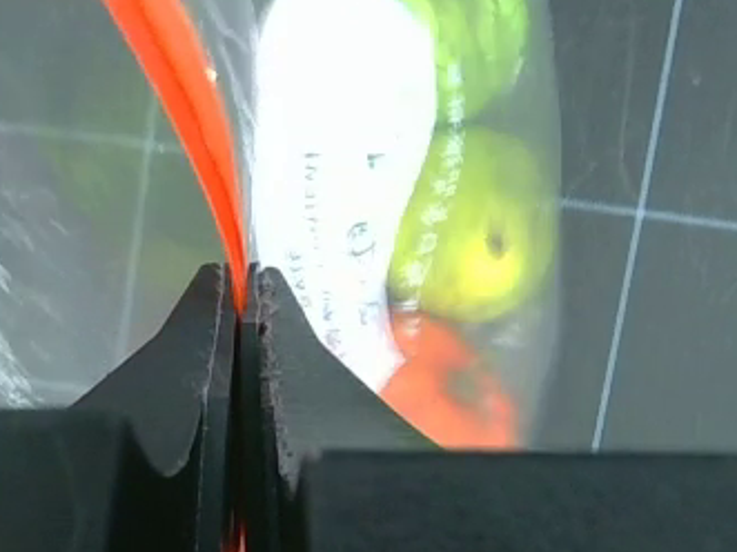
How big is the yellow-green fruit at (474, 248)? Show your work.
Actual size ~ 7.8 cm
Opposite edges: (453, 319), (508, 136)
Apparent size = sqrt((508 - 453)**2 + (319 - 136)**2) = 191 px
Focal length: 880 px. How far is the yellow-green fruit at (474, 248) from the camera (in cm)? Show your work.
Depth = focal length * actual size / apparent size = 880 * 7.8 / 191 = 35.9 cm
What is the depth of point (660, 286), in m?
0.37
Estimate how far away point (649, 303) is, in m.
0.37
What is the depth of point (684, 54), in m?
0.36
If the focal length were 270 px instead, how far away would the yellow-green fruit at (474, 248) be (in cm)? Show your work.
Depth = focal length * actual size / apparent size = 270 * 7.8 / 191 = 11.0 cm
